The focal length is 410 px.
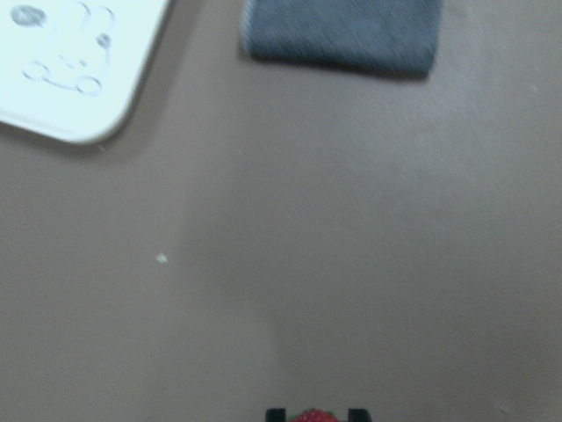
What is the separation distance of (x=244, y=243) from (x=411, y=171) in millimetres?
104

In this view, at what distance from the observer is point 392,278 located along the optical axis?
0.22 meters

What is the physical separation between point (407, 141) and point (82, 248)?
20.3 centimetres

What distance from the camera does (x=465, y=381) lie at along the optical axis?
0.21m

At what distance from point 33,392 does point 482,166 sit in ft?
0.94

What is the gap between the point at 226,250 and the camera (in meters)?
0.23

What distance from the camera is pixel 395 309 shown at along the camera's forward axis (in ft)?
0.72

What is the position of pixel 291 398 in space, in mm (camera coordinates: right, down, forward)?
(5, 101, 217)

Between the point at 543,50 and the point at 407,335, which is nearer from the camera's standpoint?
the point at 407,335

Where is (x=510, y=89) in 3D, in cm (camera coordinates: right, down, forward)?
(13.3, -7.0, 23.6)

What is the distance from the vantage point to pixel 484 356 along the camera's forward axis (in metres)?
0.21

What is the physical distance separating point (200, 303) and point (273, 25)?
0.566 feet

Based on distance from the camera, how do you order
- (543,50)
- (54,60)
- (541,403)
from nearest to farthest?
(541,403)
(543,50)
(54,60)

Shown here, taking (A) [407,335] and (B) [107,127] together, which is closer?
(A) [407,335]

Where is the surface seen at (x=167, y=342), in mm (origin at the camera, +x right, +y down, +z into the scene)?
(-65, 75, 229)

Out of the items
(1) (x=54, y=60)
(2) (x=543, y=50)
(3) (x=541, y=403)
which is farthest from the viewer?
(1) (x=54, y=60)

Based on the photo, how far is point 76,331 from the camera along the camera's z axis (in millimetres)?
235

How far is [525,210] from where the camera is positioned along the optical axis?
0.731ft

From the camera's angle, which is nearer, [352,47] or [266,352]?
[266,352]

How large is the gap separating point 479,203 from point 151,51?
0.728ft

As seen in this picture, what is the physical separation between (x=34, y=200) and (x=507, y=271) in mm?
280

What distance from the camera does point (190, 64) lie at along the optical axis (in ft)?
0.85

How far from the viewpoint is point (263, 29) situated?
25.1 centimetres
